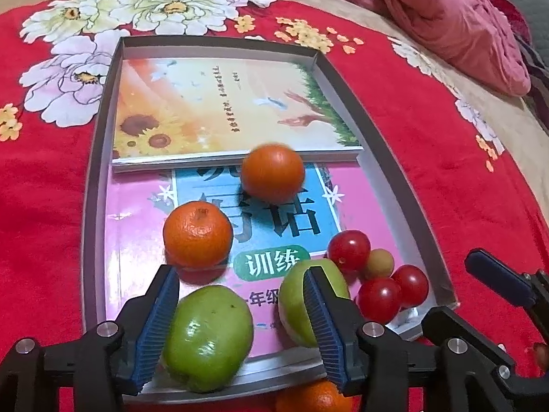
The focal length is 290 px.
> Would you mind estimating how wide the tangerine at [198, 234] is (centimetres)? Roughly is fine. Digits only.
4
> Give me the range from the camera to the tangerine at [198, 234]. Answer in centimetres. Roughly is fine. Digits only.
15
